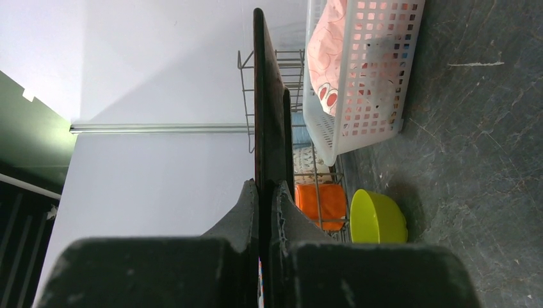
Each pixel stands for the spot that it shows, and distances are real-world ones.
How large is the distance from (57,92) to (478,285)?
43.62 inches

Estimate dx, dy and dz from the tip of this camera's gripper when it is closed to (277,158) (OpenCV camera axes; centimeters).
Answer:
(0.6, -1.5, 0.3)

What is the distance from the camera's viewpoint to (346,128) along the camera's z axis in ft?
1.139

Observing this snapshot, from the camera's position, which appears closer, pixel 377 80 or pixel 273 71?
pixel 273 71

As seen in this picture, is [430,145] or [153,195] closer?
[430,145]

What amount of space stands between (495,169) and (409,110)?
15.1cm

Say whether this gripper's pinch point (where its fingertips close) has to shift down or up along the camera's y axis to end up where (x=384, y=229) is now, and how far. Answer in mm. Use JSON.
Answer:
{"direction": "down", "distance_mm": 76}

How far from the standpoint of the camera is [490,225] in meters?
0.236

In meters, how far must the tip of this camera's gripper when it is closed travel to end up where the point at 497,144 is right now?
0.209

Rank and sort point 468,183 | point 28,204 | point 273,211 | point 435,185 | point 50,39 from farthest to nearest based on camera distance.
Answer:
point 28,204 → point 50,39 → point 435,185 → point 468,183 → point 273,211

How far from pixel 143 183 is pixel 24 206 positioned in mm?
2469

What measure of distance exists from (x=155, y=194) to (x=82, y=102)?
39.2 centimetres

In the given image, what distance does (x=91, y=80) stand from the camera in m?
0.820

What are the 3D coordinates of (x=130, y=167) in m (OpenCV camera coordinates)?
(-0.525, 0.048, 1.041)

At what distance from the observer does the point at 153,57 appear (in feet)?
2.425

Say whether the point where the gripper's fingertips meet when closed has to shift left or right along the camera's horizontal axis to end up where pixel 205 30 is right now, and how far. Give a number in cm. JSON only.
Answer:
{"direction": "left", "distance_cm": 15.3}

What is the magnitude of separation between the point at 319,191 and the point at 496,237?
29.6cm

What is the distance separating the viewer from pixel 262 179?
0.128m

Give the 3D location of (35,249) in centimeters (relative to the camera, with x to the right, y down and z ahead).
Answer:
(-221.7, 88.9, 259.3)

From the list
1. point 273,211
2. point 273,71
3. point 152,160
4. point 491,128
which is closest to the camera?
point 273,211

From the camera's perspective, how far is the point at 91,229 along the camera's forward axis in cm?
96.2

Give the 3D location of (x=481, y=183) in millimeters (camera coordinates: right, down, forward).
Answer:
(189, 25, 245)

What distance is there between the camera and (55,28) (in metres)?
0.648

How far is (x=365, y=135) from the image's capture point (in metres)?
0.365

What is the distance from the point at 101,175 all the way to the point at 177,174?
28.2 centimetres

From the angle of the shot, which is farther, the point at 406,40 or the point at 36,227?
the point at 36,227

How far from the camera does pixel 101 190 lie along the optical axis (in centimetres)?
100.9
